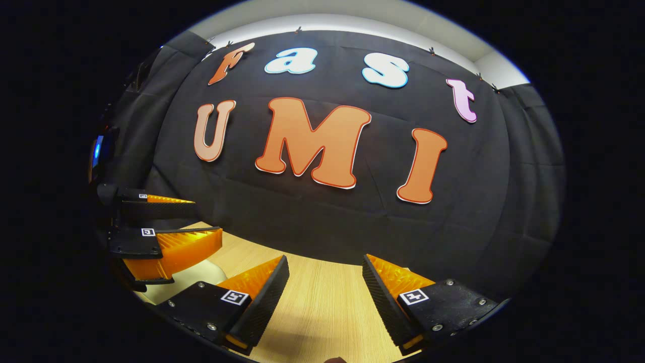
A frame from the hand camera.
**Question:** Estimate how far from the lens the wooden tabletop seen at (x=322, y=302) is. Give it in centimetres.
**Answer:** 36.7 cm.

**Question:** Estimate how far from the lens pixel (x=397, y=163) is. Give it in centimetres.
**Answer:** 48.7 cm.

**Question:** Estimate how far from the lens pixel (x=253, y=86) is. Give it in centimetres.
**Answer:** 49.4 cm.

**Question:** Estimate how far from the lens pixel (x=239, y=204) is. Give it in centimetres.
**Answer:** 58.7 cm.

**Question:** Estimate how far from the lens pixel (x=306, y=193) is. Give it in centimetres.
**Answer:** 54.3 cm.

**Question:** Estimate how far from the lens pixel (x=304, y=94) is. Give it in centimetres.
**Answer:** 48.2 cm.

